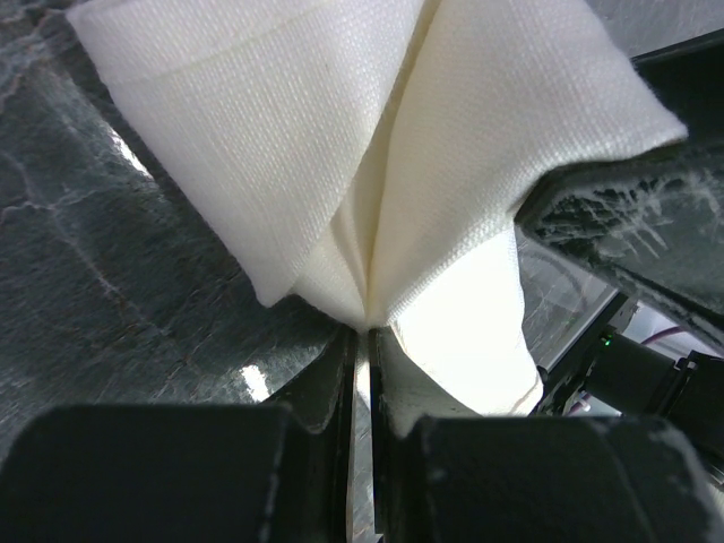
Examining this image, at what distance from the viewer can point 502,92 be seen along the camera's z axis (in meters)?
0.086

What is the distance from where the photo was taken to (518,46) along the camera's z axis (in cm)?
8.4

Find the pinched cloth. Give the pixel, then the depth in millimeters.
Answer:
(373, 204), 120 millimeters

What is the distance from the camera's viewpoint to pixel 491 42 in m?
0.087

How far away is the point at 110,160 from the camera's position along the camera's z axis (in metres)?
0.082

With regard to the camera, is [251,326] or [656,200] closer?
[656,200]

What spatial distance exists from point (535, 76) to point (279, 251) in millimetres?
63

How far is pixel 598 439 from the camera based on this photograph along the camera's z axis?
0.108ft

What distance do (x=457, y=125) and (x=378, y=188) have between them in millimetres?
31

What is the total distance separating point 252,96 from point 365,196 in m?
0.043

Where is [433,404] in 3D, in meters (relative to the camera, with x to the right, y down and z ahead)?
(0.012, 0.024, 0.081)

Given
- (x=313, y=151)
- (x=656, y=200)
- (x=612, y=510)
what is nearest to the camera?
(x=612, y=510)

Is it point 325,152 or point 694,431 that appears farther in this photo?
point 694,431

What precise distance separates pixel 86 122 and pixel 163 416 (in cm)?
6.7

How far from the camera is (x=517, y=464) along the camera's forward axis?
3.2 centimetres

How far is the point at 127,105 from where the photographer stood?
78mm

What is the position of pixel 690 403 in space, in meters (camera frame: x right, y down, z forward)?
(0.244, 0.098, 0.332)

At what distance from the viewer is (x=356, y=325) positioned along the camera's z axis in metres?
0.130
